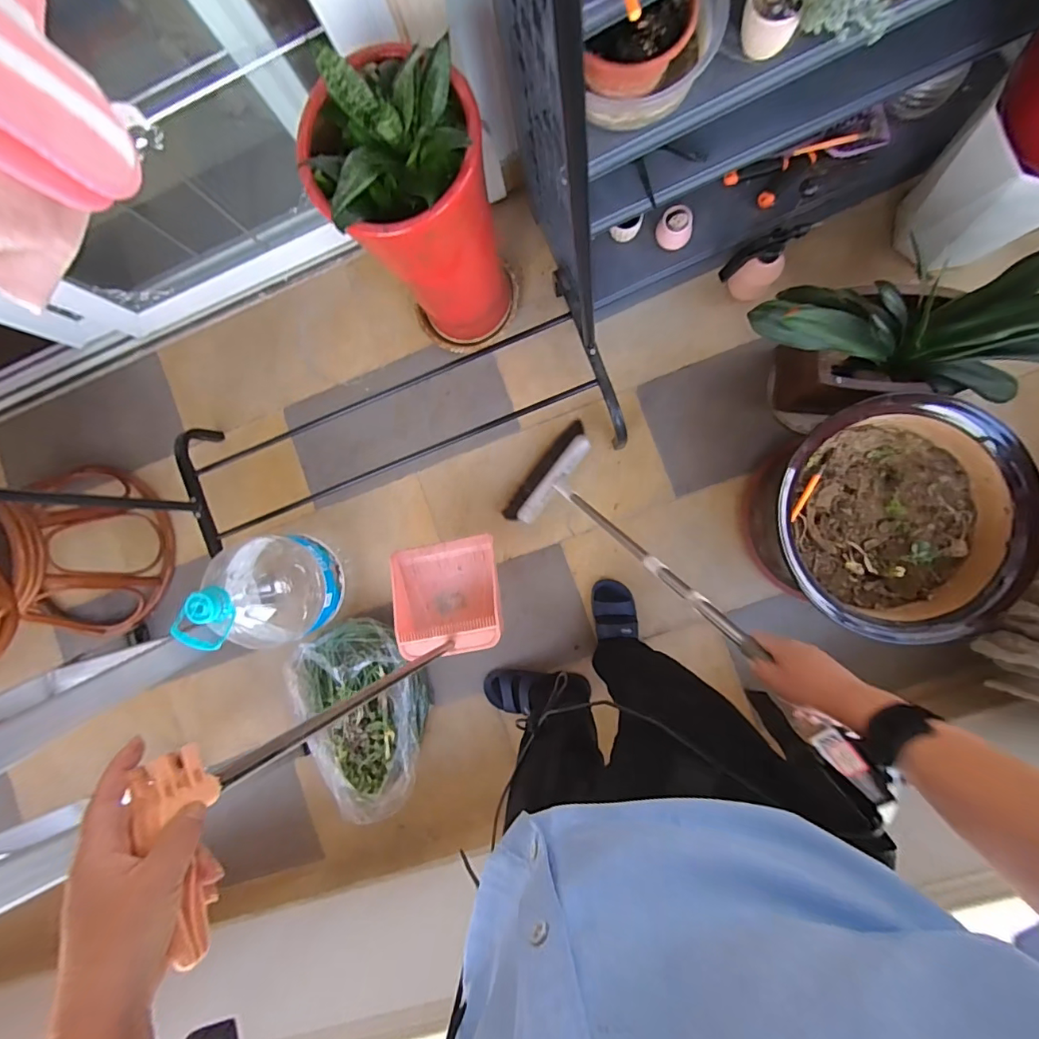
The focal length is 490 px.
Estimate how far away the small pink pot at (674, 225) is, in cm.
105.1
